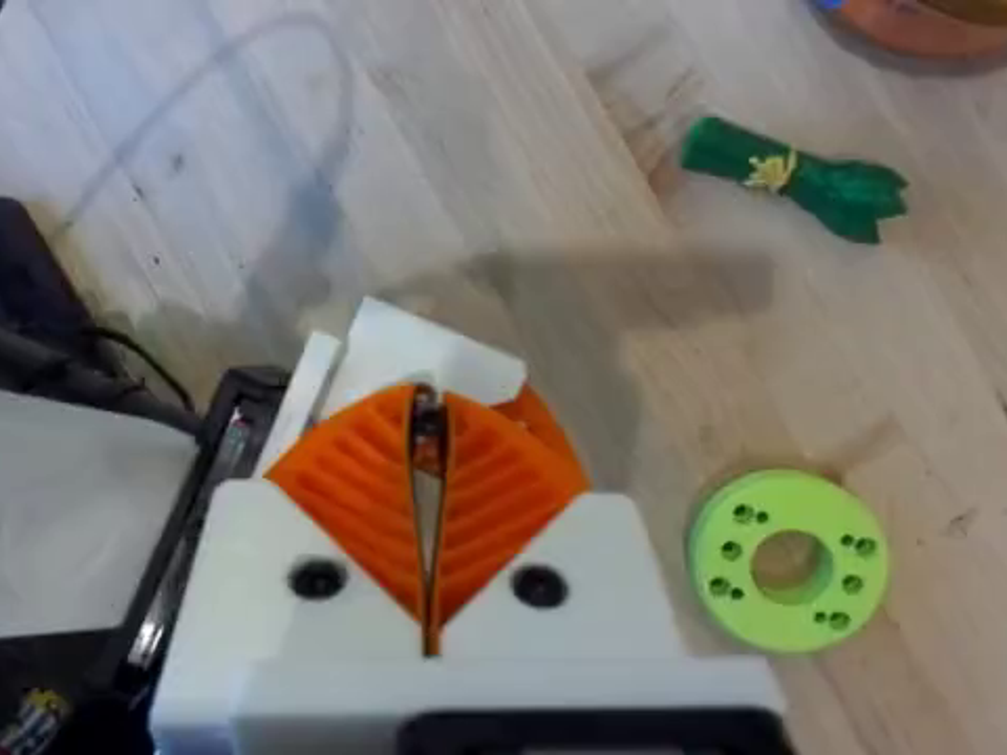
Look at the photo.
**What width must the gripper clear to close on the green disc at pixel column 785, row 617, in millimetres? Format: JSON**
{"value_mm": 91}

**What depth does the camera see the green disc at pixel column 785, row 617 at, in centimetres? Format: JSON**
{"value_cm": 37}

